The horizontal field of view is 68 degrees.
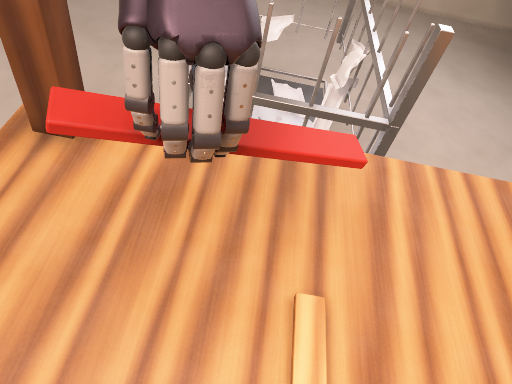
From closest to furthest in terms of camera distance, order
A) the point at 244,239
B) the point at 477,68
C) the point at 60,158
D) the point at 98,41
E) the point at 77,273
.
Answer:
the point at 77,273, the point at 244,239, the point at 60,158, the point at 98,41, the point at 477,68

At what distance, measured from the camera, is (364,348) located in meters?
0.353

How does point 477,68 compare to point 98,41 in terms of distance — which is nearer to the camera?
point 98,41

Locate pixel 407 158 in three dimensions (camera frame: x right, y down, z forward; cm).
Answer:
(73.2, -16.2, 185.0)

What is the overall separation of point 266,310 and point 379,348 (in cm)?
11.0

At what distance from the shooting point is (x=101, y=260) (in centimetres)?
36.7

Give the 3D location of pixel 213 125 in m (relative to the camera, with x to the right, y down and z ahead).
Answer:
(-0.021, -0.033, 0.190)

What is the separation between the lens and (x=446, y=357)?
36.0cm

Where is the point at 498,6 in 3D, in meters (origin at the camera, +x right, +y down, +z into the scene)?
(1.942, -1.486, 3.066)

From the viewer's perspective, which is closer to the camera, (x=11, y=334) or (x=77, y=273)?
(x=11, y=334)

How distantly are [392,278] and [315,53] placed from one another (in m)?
2.214

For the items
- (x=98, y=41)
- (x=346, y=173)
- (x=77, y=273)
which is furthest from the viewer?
(x=98, y=41)

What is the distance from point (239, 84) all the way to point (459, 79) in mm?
2739

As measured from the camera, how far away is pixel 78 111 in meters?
0.214

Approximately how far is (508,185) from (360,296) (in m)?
0.321

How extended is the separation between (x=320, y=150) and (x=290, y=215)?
0.173m

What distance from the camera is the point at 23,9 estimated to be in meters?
0.351

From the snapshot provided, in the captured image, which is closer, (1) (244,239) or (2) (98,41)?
(1) (244,239)

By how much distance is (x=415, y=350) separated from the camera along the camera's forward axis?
35.9 centimetres

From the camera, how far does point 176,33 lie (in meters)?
0.165

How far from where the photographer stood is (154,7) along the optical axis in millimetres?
166

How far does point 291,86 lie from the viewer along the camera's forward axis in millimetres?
1681

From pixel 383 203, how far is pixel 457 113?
2.044 metres
